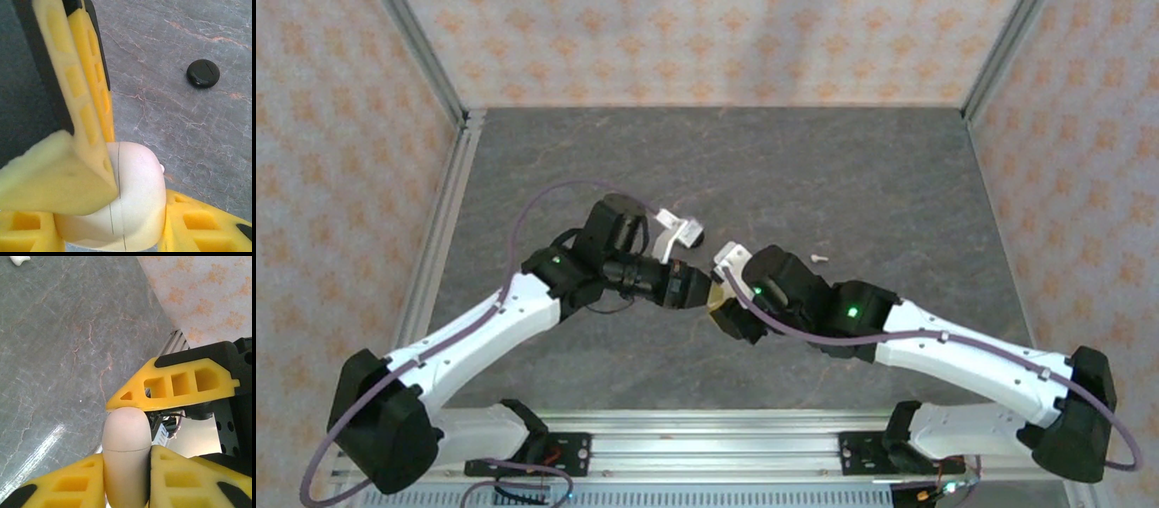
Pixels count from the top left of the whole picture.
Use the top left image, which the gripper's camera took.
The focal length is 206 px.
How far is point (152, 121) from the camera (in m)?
0.306
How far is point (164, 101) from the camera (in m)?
0.317
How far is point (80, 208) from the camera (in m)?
0.066
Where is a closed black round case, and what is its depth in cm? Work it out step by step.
Position in the image: (203, 73)
Opposite edges: (186, 73), (219, 73)
Apparent span = 219 - 186 = 33 px
True span ≈ 4.9 cm
Distance from the camera = focal length × true span / apparent span = 206 × 4.9 / 33 = 30.6 cm
